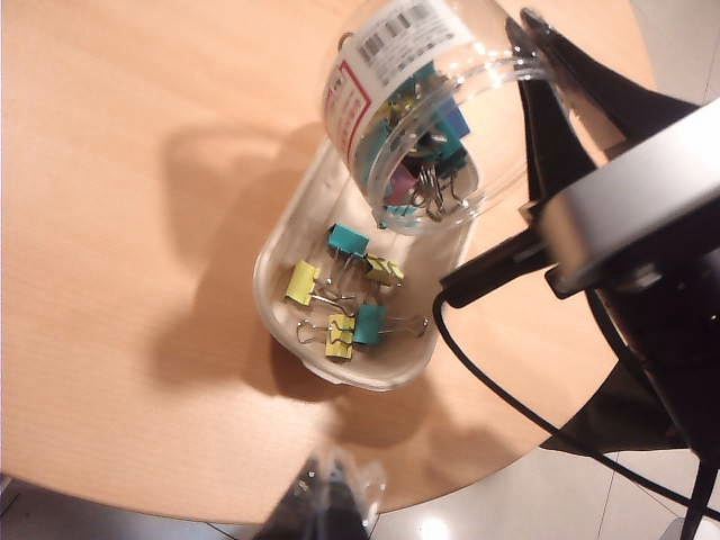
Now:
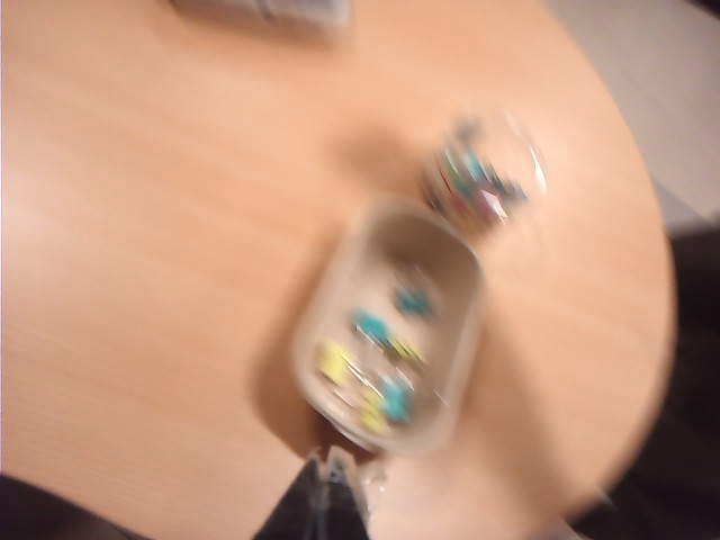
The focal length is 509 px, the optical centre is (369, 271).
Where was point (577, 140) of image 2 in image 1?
[579, 27]
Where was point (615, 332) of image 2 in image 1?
hidden
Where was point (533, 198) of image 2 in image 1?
hidden
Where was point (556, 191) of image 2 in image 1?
hidden
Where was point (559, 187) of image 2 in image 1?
hidden
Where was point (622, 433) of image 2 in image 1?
[603, 359]
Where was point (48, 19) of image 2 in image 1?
out of view
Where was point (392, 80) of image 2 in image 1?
out of view
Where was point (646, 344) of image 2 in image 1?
hidden
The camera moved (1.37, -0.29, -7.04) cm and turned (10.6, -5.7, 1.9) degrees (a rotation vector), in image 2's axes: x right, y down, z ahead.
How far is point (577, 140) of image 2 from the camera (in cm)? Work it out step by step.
In image 1: (579, 27)
Lens distortion: small
Without the rotation = (579, 27) rotated by (-10.6, 5.7, -1.9) degrees = (617, 119)
Parallax in x = 617 - 577 = 40 px
Pixels from centre = 617 - 369 = 248 px
Depth = (focal length × move right - pixels from centre × move ahead) / parallax = (509 × 1.37 - 248 × (-7.04)) / 40 = (697.33 - (-1745.92)) / 40 = 2443.25 / 40 = 61.1 cm
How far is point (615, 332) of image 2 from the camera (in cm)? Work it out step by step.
In image 1: hidden, so can't triangulate
Estimated depth ≈ 50.7 cm
